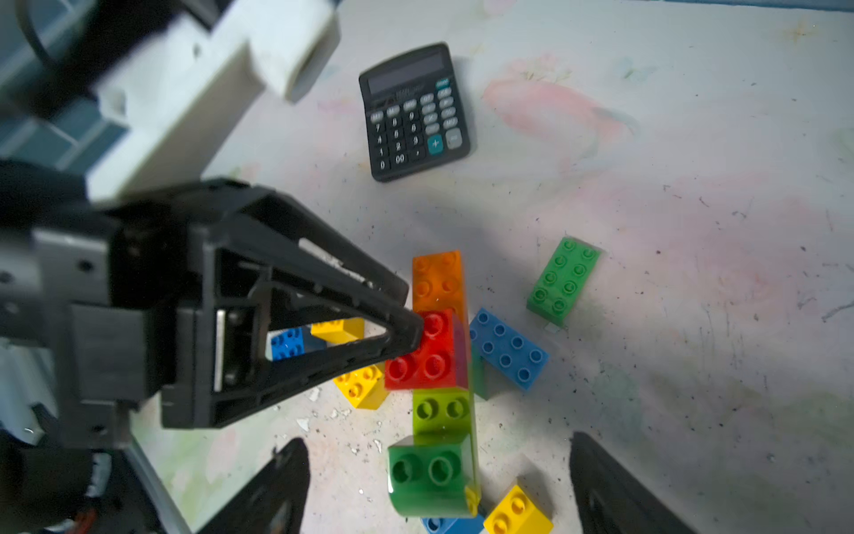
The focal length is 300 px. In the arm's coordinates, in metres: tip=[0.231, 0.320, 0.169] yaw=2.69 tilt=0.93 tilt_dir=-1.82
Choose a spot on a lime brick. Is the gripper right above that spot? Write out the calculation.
Lime brick: at (442, 409)
Where the gripper would land: (451, 445)
Offset right in the image ≈ -0.011 m
Offset up in the image ≈ 0.014 m
Image right, in the arm's axes = (cos(yaw), sin(yaw)) = (cos(2.69), sin(2.69)) = (-0.900, 0.436)
Image up, in the arm's axes = (-sin(yaw), cos(yaw)) = (-0.436, -0.900)
Move = offset right × image right + offset up × image up = -0.011 × (-0.900, 0.436) + 0.014 × (-0.436, -0.900) = (0.004, -0.017) m
New position = tip + move = (0.231, 0.320) + (0.004, -0.017) = (0.235, 0.303) m
Length of the move = √(0.004² + (-0.017)²) = 0.017 m
Lined up (within 0.02 m)? 0.017 < 0.02, so yes
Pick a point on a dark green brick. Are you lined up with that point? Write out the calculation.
Dark green brick: at (429, 471)
Where the gripper would land: (451, 445)
Offset right in the image ≈ -0.009 m
Offset up in the image ≈ -0.009 m
Image right, in the arm's axes = (cos(yaw), sin(yaw)) = (cos(2.69), sin(2.69)) = (-0.900, 0.436)
Image up, in the arm's axes = (-sin(yaw), cos(yaw)) = (-0.436, -0.900)
Move = offset right × image right + offset up × image up = -0.009 × (-0.900, 0.436) + (-0.009) × (-0.436, -0.900) = (0.012, 0.004) m
New position = tip + move = (0.231, 0.320) + (0.012, 0.004) = (0.243, 0.324) m
Length of the move = √(0.012² + 0.004²) = 0.013 m
Lined up (within 0.02 m)? 0.013 < 0.02, so yes
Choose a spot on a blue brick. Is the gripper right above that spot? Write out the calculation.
Blue brick: at (508, 349)
Where the gripper would land: (451, 445)
Offset right in the image ≈ 0.023 m
Offset up in the image ≈ 0.058 m
Image right, in the arm's axes = (cos(yaw), sin(yaw)) = (cos(2.69), sin(2.69)) = (-0.900, 0.436)
Image up, in the arm's axes = (-sin(yaw), cos(yaw)) = (-0.436, -0.900)
Move = offset right × image right + offset up × image up = 0.023 × (-0.900, 0.436) + 0.058 × (-0.436, -0.900) = (-0.046, -0.042) m
New position = tip + move = (0.231, 0.320) + (-0.046, -0.042) = (0.185, 0.278) m
Length of the move = √((-0.046)² + (-0.042)²) = 0.062 m
Lined up (within 0.02 m)? 0.062 ≥ 0.02, so no
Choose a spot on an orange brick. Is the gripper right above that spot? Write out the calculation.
Orange brick: at (436, 280)
Where the gripper would land: (451, 445)
Offset right in the image ≈ -0.011 m
Offset up in the image ≈ 0.076 m
Image right, in the arm's axes = (cos(yaw), sin(yaw)) = (cos(2.69), sin(2.69)) = (-0.900, 0.436)
Image up, in the arm's axes = (-sin(yaw), cos(yaw)) = (-0.436, -0.900)
Move = offset right × image right + offset up × image up = -0.011 × (-0.900, 0.436) + 0.076 × (-0.436, -0.900) = (-0.023, -0.073) m
New position = tip + move = (0.231, 0.320) + (-0.023, -0.073) = (0.208, 0.247) m
Length of the move = √((-0.023)² + (-0.073)²) = 0.077 m
Lined up (within 0.02 m)? 0.077 ≥ 0.02, so no
